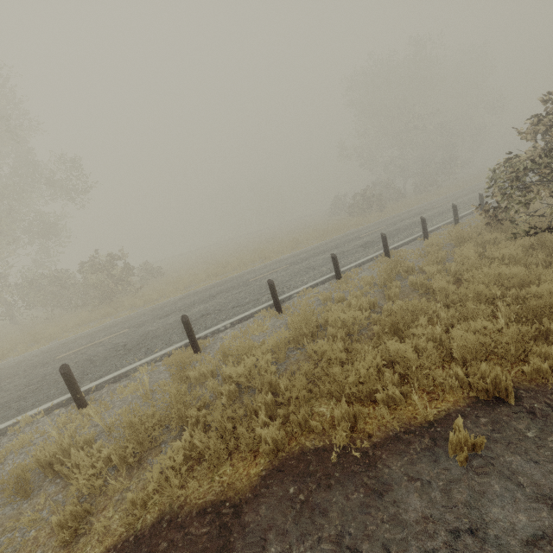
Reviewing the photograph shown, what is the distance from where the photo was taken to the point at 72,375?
5.75 meters

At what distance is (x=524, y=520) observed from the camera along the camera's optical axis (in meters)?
2.40

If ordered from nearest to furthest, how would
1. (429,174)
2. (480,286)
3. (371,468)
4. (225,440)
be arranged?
(371,468), (225,440), (480,286), (429,174)

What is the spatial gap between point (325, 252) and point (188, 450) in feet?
37.6

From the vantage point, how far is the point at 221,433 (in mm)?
3830

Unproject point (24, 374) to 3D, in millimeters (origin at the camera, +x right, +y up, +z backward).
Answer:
(-7693, -2995, -8445)

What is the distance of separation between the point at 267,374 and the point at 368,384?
1738 mm

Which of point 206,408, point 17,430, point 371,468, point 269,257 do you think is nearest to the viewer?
point 371,468

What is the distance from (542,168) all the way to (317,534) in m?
10.5

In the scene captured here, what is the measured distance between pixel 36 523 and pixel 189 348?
397 cm

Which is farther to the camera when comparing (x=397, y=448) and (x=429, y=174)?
(x=429, y=174)

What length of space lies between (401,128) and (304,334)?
3466 centimetres

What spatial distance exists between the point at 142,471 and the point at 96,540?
0.78 metres

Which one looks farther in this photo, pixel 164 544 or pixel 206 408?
pixel 206 408

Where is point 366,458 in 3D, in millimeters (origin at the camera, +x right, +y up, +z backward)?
(1079, -2174, -3305)

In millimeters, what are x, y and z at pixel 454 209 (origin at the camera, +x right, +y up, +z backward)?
(8228, 3088, -12750)

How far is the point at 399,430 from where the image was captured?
3537 mm

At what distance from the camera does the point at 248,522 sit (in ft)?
9.78

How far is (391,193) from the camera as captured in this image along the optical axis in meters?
32.3

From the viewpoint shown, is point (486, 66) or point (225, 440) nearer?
point (225, 440)

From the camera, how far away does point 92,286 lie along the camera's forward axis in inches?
694

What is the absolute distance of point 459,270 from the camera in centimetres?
737

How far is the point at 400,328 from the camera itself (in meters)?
5.18
